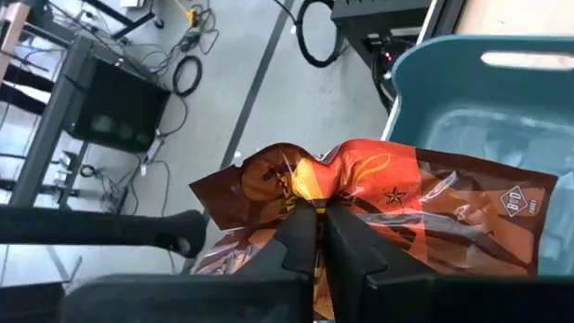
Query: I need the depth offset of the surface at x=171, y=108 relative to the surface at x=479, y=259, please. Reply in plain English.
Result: The surface at x=171, y=108 is 201.6 cm farther back.
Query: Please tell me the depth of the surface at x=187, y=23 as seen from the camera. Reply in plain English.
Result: 223.9 cm.
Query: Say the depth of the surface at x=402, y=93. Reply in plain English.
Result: Close to 21.1 cm.
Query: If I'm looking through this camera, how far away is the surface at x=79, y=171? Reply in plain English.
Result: Somewhere near 258.8 cm.
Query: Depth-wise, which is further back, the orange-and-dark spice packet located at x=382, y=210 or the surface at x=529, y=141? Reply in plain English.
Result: The surface at x=529, y=141 sits farther back.
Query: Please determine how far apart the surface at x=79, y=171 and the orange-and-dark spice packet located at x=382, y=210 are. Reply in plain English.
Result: Estimated: 307.9 cm.
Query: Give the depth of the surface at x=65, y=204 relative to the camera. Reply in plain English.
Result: Looks like 232.6 cm.
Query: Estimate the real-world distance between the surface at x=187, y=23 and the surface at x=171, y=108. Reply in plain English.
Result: 66.7 cm
